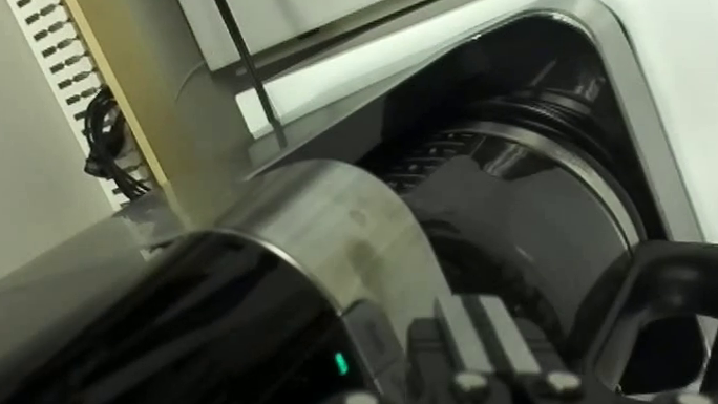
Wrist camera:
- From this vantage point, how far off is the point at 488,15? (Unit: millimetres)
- 425 millimetres
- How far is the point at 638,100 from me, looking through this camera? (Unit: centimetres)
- 37.9 centimetres
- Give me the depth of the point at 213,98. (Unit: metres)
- 0.704 metres
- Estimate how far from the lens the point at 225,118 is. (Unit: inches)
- 27.7 inches
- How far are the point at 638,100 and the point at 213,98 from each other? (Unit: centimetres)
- 42.2 centimetres
